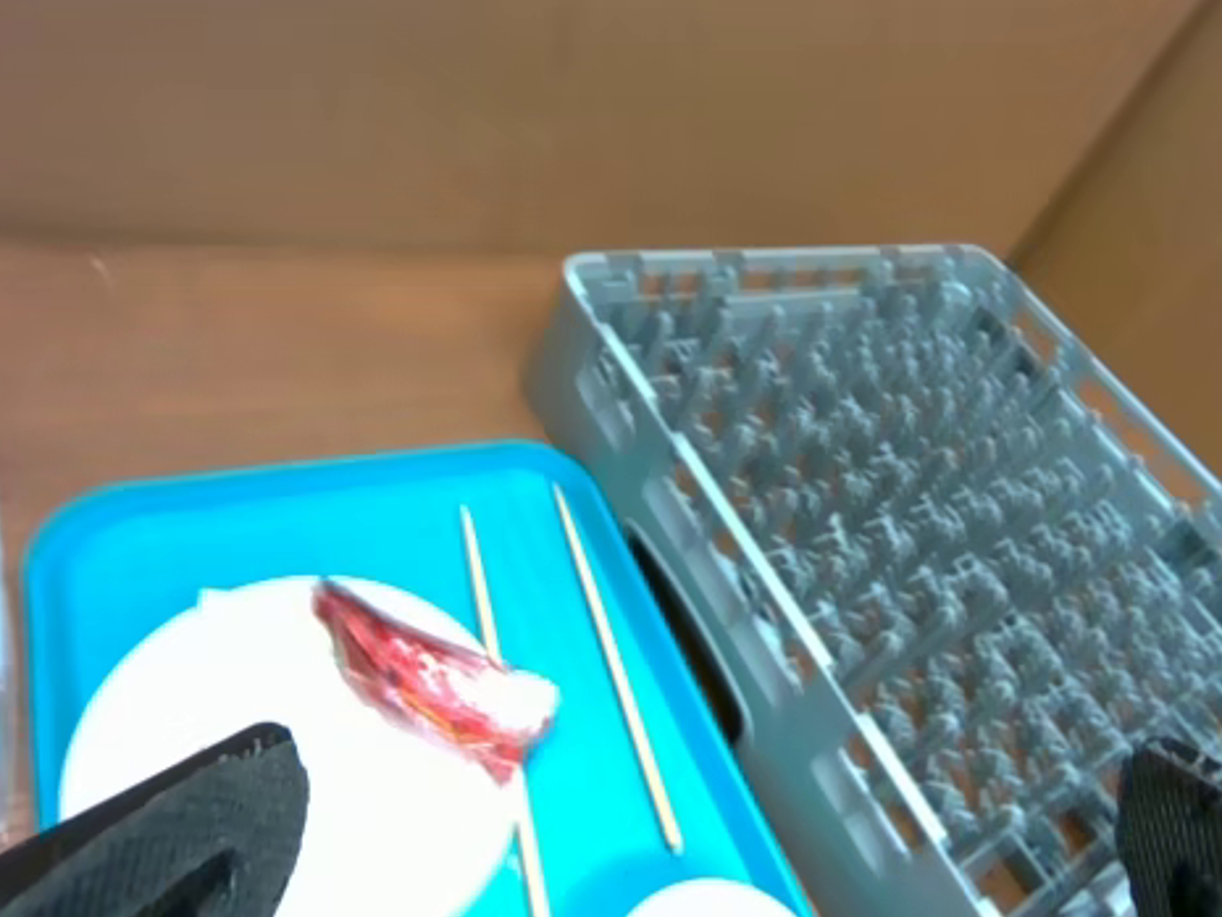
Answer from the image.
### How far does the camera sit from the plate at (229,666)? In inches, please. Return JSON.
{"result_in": 15.1}

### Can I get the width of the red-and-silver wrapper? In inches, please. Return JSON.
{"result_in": 1.7}

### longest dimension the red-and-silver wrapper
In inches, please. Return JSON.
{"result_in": 4.3}

